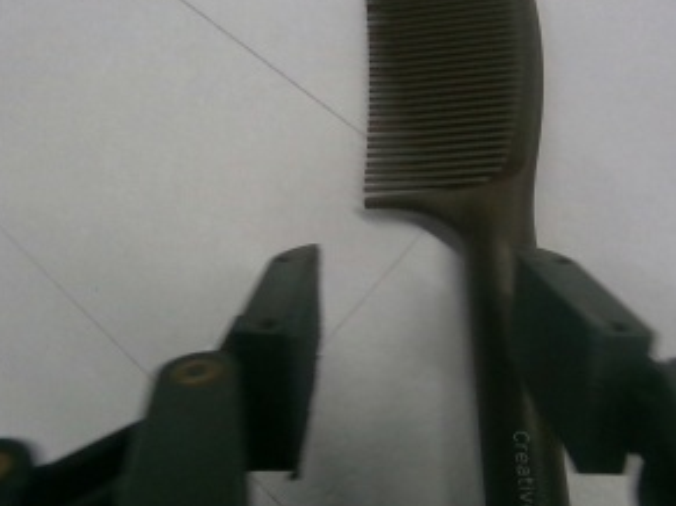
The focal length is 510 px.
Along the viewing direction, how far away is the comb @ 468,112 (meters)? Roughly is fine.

0.15 m

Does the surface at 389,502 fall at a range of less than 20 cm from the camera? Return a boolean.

true

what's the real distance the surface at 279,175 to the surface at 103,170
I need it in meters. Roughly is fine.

0.06 m

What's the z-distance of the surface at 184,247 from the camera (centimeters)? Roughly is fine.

15 cm

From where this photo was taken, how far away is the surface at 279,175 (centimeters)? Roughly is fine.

15 cm

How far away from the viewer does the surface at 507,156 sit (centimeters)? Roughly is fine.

14 cm

